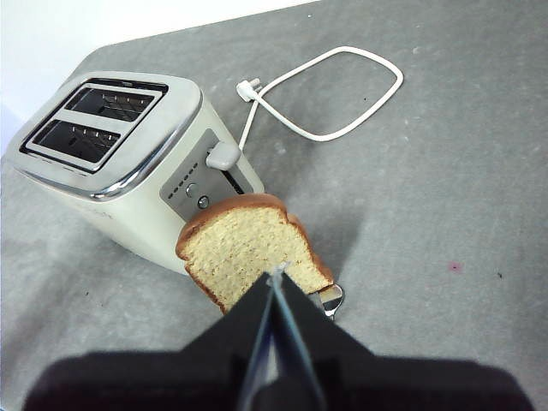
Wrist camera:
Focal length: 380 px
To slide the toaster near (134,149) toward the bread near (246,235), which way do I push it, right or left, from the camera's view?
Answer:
Right
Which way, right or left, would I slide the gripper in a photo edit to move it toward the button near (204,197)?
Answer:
Left
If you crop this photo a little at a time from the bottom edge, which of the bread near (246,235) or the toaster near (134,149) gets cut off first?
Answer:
The bread
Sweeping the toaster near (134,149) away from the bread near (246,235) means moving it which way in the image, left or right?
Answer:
Left
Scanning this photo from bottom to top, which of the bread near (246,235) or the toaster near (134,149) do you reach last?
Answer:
The toaster
